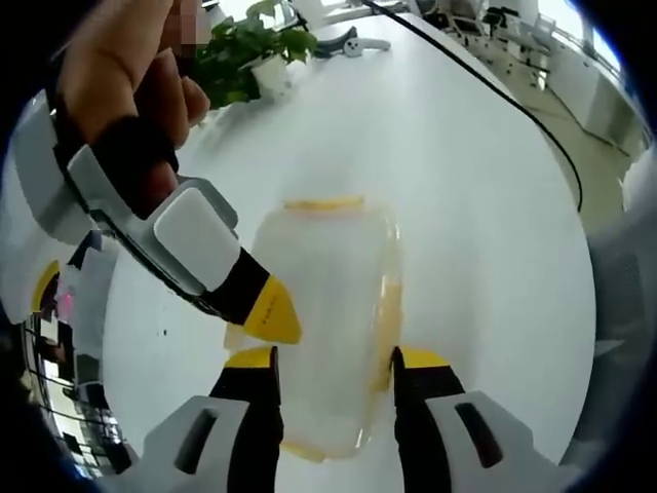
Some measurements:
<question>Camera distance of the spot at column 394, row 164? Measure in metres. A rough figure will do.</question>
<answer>I'd estimate 0.23 metres.</answer>
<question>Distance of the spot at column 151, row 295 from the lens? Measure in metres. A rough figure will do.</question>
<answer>It's roughly 0.32 metres from the lens.</answer>
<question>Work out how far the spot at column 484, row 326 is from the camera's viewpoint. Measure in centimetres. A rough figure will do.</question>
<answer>14 centimetres from the camera.</answer>
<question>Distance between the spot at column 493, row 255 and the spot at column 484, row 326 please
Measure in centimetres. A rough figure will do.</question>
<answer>I'd say 6 centimetres.</answer>
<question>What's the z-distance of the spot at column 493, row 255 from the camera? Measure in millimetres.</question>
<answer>Approximately 160 millimetres.</answer>
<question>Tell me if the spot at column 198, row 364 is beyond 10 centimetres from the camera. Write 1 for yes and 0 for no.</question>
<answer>1</answer>
